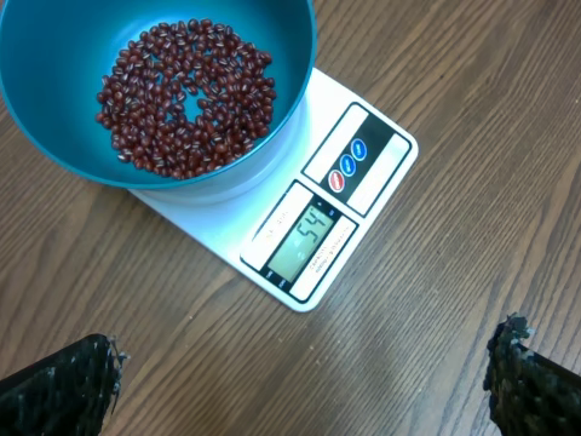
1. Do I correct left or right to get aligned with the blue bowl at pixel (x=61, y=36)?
The blue bowl at pixel (x=61, y=36)? left.
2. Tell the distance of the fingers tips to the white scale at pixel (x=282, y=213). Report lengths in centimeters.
approx 18.0 centimeters
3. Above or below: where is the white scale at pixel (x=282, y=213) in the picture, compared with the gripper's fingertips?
In the picture, the white scale at pixel (x=282, y=213) is above the gripper's fingertips.
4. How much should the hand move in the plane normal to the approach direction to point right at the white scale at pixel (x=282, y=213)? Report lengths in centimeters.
It's 1.6 centimeters left and 4.3 centimeters down.
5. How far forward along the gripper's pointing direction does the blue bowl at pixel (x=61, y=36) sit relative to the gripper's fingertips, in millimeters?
189 millimeters in the pointing direction.
